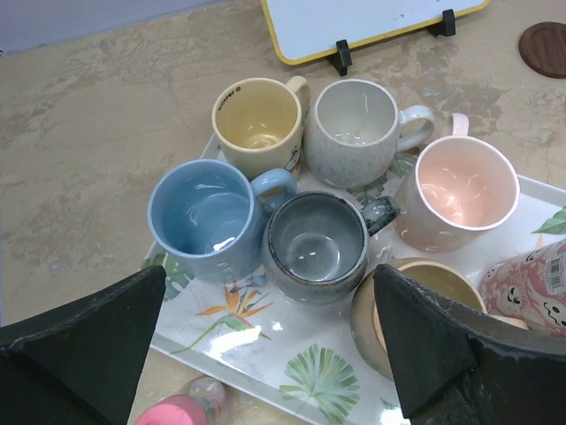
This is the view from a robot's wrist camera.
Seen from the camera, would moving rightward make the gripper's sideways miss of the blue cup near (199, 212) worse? Yes
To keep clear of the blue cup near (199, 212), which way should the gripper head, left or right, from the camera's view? Right
